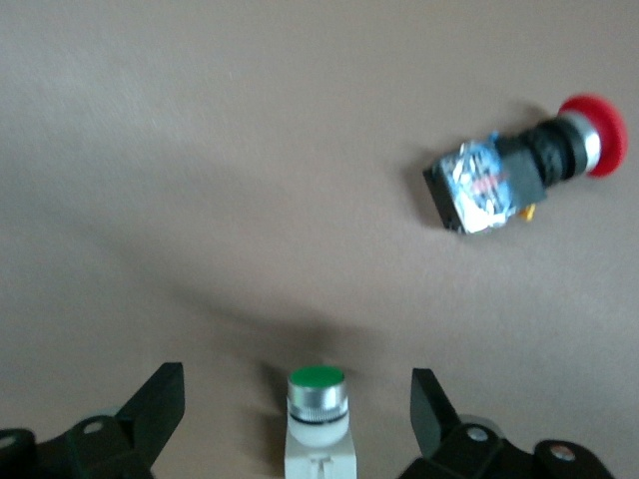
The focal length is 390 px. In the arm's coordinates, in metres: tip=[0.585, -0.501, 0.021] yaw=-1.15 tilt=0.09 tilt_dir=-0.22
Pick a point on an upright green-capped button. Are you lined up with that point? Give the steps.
Upright green-capped button: pixel (317, 415)
Going straight down, the gripper lands at: (298, 390)
Offset right in the picture ≈ 0.008 m
Offset up in the picture ≈ -0.009 m
Picture right, in the arm's axes = (cos(yaw), sin(yaw)) = (cos(-1.15), sin(-1.15)) = (0.408, -0.913)
Picture up, in the arm's axes = (-sin(yaw), cos(yaw)) = (0.913, 0.408)
Move = offset right × picture right + offset up × picture up = 0.008 × (0.408, -0.913) + (-0.009) × (0.913, 0.408) = (-0.005, -0.011) m
Goal = tip + move = (0.585, -0.501) + (-0.005, -0.011) = (0.580, -0.512) m
Distance to move = √((-0.005)² + (-0.011)²) = 0.012 m
Lined up (within 0.02 m)? 0.012 < 0.02, so yes
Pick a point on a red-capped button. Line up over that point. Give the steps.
Red-capped button: pixel (524, 183)
Going straight down, the gripper lands at: (298, 390)
Offset right in the picture ≈ 0.099 m
Offset up in the picture ≈ 0.086 m
Picture right, in the arm's axes = (cos(yaw), sin(yaw)) = (cos(-1.15), sin(-1.15)) = (0.408, -0.913)
Picture up, in the arm's axes = (-sin(yaw), cos(yaw)) = (0.913, 0.408)
Move = offset right × picture right + offset up × picture up = 0.099 × (0.408, -0.913) + 0.086 × (0.913, 0.408) = (0.119, -0.055) m
Goal = tip + move = (0.585, -0.501) + (0.119, -0.055) = (0.704, -0.556) m
Distance to move = √(0.119² + (-0.055)²) = 0.131 m
Lined up to begin with (within 0.02 m)? 0.131 ≥ 0.02, so no
